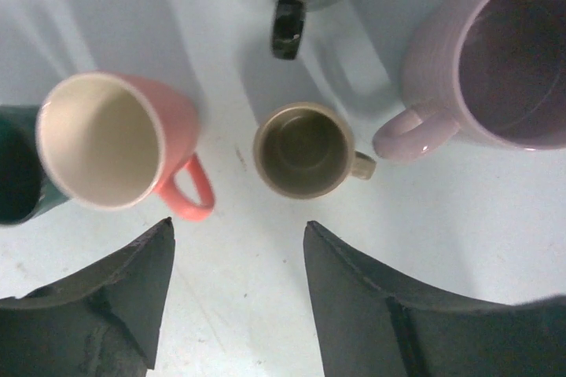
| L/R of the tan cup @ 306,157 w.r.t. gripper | right |
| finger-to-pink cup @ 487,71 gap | 22 centimetres |
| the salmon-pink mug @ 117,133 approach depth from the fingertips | 12 centimetres |
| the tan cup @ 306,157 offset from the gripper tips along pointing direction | 11 centimetres |
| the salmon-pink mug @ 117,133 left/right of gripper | left |
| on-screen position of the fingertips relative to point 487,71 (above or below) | below |
